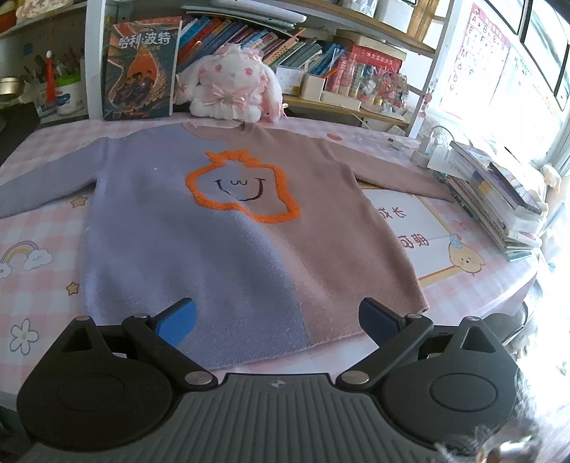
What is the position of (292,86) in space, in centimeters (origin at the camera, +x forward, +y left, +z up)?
(63.8, -4.3, 41.0)

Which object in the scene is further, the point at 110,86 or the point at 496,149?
the point at 496,149

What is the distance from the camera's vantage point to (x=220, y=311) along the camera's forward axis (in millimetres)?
210

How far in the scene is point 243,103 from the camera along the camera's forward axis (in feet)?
1.659

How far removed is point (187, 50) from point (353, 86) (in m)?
0.473

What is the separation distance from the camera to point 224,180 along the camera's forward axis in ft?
1.160

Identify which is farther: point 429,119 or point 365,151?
point 429,119

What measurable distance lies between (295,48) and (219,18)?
22.1cm

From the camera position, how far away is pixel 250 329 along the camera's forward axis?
20.5 centimetres

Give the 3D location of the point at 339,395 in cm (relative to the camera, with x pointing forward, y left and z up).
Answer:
(5.0, -1.4, -3.5)

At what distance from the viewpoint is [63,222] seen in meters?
0.249

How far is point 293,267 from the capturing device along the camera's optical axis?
0.258m

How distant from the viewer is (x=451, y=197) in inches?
19.68

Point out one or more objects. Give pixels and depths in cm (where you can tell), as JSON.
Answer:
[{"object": "knit sweater", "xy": [220, 242], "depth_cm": 25.4}, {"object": "tabletop", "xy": [31, 271]}]

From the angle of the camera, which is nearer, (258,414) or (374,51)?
(258,414)

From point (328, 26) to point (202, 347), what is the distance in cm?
89.2

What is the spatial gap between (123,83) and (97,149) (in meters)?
0.204

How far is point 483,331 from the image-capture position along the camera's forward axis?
0.067 metres
